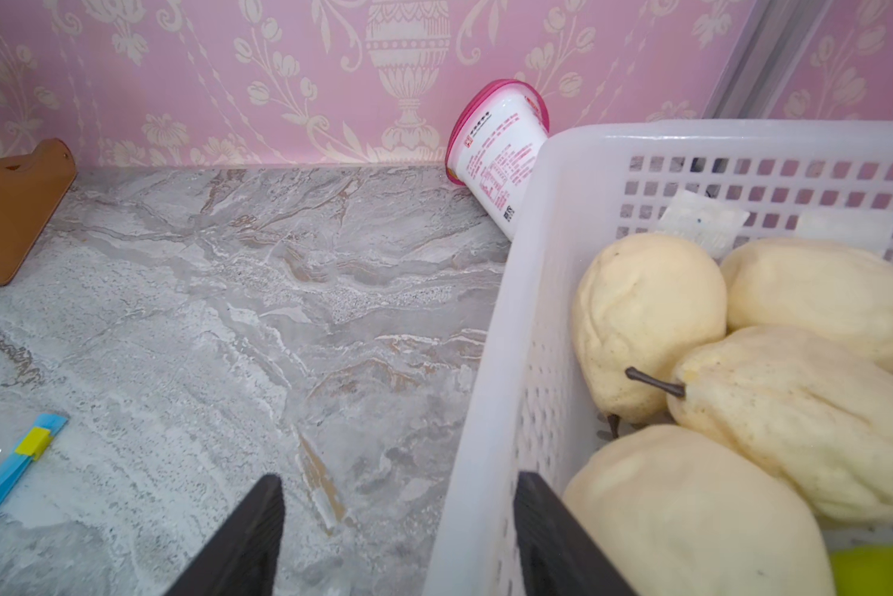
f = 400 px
<question>Sideways move to line up with the white basket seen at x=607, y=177, please. Answer in mm. Return JSON. Positive means left.</question>
<answer>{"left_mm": -116}</answer>
<question>in the cam frame, jaws up or down toward the white basket
Return JSON.</question>
<answer>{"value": "up"}</answer>
<question>How far ahead, along the approach direction, is the white basket from the gripper fingers (mm)? Return JSON.</question>
<answer>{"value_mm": 159}</answer>
